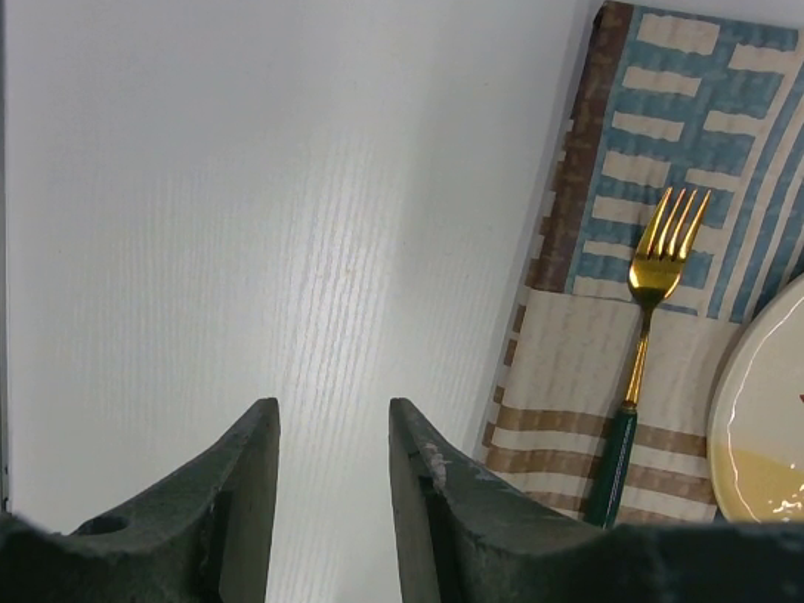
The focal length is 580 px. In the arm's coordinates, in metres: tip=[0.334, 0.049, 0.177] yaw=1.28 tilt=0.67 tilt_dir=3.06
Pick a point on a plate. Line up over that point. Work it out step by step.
Plate: at (755, 423)
Going straight down, the gripper lands at: (384, 302)
Error right in the image ≈ 0.187 m
Error up in the image ≈ -0.056 m
Image right, in the arm's axes = (cos(yaw), sin(yaw)) = (cos(1.28), sin(1.28)) = (0.287, 0.958)
Image up, in the arm's axes = (-sin(yaw), cos(yaw)) = (-0.958, 0.287)
Move = error right · image right + error up · image up = 0.187 · (0.287, 0.958) + (-0.056) · (-0.958, 0.287) = (0.107, 0.163) m
New position = tip + move = (0.334, 0.049) + (0.107, 0.163) = (0.441, 0.212) m
Length of the move = √(0.107² + 0.163²) = 0.195 m
Lined up before the move (within 0.02 m)? 0.195 ≥ 0.02, so no
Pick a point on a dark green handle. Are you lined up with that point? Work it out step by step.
Dark green handle: at (615, 460)
Going straight down, the gripper lands at: (384, 302)
Error right in the image ≈ 0.122 m
Error up in the image ≈ -0.079 m
Image right, in the arm's axes = (cos(yaw), sin(yaw)) = (cos(1.28), sin(1.28)) = (0.287, 0.958)
Image up, in the arm's axes = (-sin(yaw), cos(yaw)) = (-0.958, 0.287)
Move = error right · image right + error up · image up = 0.122 · (0.287, 0.958) + (-0.079) · (-0.958, 0.287) = (0.111, 0.094) m
New position = tip + move = (0.334, 0.049) + (0.111, 0.094) = (0.445, 0.143) m
Length of the move = √(0.111² + 0.094²) = 0.145 m
Lined up (within 0.02 m)? 0.145 ≥ 0.02, so no
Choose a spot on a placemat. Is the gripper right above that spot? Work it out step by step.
Placemat: at (687, 102)
Going straight down, the gripper lands at: (384, 302)
Error right in the image ≈ 0.135 m
Error up in the image ≈ 0.095 m
Image right, in the arm's axes = (cos(yaw), sin(yaw)) = (cos(1.28), sin(1.28)) = (0.287, 0.958)
Image up, in the arm's axes = (-sin(yaw), cos(yaw)) = (-0.958, 0.287)
Move = error right · image right + error up · image up = 0.135 · (0.287, 0.958) + 0.095 · (-0.958, 0.287) = (-0.052, 0.157) m
New position = tip + move = (0.334, 0.049) + (-0.052, 0.157) = (0.282, 0.206) m
Length of the move = √((-0.052)² + 0.157²) = 0.165 m
Lined up (within 0.02 m)? 0.165 ≥ 0.02, so no
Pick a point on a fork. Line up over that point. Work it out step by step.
Fork: at (664, 247)
Going straight down, the gripper lands at: (384, 302)
Error right in the image ≈ 0.135 m
Error up in the image ≈ 0.031 m
Image right, in the arm's axes = (cos(yaw), sin(yaw)) = (cos(1.28), sin(1.28)) = (0.287, 0.958)
Image up, in the arm's axes = (-sin(yaw), cos(yaw)) = (-0.958, 0.287)
Move = error right · image right + error up · image up = 0.135 · (0.287, 0.958) + 0.031 · (-0.958, 0.287) = (0.009, 0.138) m
New position = tip + move = (0.334, 0.049) + (0.009, 0.138) = (0.343, 0.187) m
Length of the move = √(0.009² + 0.138²) = 0.138 m
Lined up before the move (within 0.02 m)? 0.138 ≥ 0.02, so no
